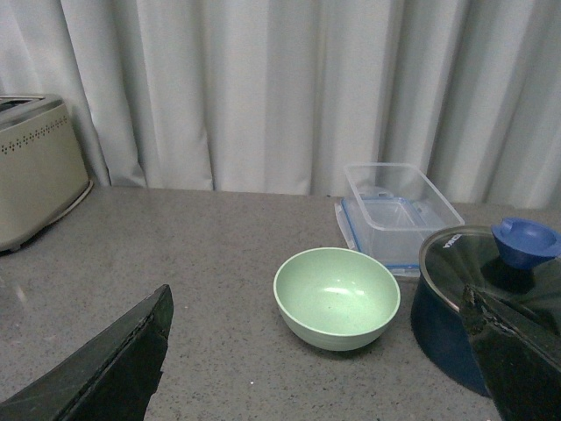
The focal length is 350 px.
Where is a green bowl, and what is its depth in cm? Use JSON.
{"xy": [337, 297], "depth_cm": 43.0}
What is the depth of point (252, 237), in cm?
56.4
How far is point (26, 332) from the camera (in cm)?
39.9
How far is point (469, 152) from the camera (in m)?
0.626
